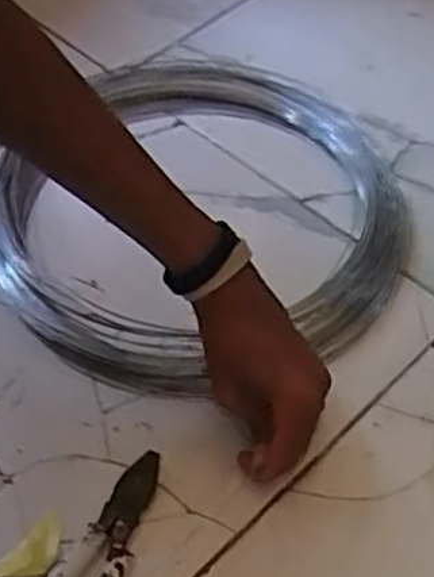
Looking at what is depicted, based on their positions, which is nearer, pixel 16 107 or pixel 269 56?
pixel 16 107

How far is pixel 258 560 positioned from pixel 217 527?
35 mm

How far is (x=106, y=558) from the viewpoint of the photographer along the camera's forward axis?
498mm

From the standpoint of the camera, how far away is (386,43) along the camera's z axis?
0.814 m

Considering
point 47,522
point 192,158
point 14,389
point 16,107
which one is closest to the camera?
point 16,107

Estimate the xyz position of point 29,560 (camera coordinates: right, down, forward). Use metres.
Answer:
(-0.120, 0.173, 0.508)

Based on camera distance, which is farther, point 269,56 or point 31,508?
point 269,56

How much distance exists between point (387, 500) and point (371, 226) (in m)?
0.246

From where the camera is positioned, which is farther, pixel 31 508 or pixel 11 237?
pixel 11 237

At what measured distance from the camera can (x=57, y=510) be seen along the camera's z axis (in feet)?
1.735

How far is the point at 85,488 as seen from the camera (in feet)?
1.777

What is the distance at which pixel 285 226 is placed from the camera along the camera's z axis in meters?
0.696

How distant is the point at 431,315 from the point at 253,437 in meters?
0.182

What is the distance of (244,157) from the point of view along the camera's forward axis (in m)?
0.745

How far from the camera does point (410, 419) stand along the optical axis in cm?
57.5

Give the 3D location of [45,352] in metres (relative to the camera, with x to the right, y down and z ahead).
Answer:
(-0.127, 0.047, 0.608)

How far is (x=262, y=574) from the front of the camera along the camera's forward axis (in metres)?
0.508

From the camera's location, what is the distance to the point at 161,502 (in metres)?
0.539

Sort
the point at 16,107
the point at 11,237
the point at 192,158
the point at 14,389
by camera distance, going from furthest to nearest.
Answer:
the point at 192,158, the point at 11,237, the point at 14,389, the point at 16,107

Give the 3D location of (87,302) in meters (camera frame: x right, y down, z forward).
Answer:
(-0.096, 0.011, 0.617)

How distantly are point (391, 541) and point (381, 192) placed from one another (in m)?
0.308

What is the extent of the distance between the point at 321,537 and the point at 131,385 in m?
0.172

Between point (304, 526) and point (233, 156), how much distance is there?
35.2 cm
